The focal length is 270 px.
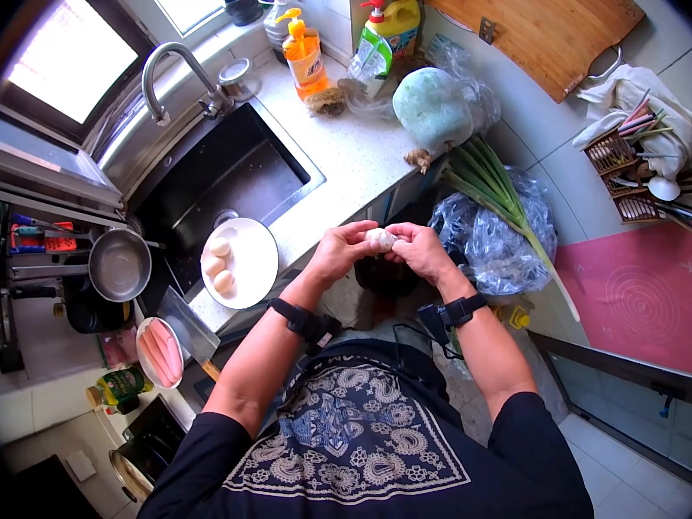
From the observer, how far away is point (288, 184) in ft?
2.673

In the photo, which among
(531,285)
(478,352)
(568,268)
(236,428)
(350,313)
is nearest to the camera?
(236,428)

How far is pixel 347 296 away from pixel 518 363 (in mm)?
1062

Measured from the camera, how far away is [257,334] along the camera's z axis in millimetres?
330

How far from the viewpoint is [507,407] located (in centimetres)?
25.9

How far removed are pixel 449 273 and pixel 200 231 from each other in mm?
829

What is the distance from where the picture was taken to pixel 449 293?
1.227 ft

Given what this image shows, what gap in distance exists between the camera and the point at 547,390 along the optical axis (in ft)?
3.664

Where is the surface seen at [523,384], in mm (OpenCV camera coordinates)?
(241, 170, 272)

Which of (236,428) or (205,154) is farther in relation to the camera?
(205,154)

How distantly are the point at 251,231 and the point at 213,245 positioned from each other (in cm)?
10.0

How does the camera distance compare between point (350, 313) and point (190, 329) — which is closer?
point (190, 329)

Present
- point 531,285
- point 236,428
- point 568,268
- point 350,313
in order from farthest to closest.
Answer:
point 350,313, point 568,268, point 531,285, point 236,428

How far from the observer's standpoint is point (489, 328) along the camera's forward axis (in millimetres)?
326

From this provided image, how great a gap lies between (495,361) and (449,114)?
0.456 m

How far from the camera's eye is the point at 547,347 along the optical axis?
1032 mm

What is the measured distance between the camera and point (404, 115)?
496 mm

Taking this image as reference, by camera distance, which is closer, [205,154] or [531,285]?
[531,285]

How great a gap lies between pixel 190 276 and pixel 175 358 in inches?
14.13

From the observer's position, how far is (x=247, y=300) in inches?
21.80

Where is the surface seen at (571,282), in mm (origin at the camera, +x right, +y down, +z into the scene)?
(752, 66, 647)

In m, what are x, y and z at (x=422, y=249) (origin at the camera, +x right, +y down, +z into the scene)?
(0.118, -0.017, 0.402)

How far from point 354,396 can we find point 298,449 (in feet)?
0.406
